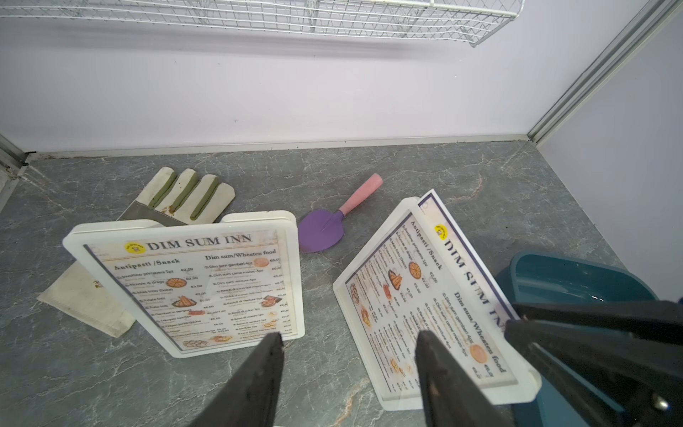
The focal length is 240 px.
1. left or right for the pale glove
A. right
B. left
B
2. Is 100 mm more than the distance from the fingertips to the DIM SUM INN menu at (207, 282)?
A. No
B. Yes
A
3. How far the fingers are from the pink handle?
A. 396 mm
B. 769 mm
C. 105 mm
D. 204 mm
A
4. how far is the purple toy trowel off the gripper centerline, left or right?
A. left: 41 mm
B. right: 41 mm
A
5. What's the along-axis gap between the gripper tips and the purple toy trowel?
A. 312 mm
B. 583 mm
A
6. Along the line the hand is pointing, how far ahead of the fingertips does the pale glove lie?
A. 88 mm
B. 169 mm
C. 622 mm
D. 324 mm
D
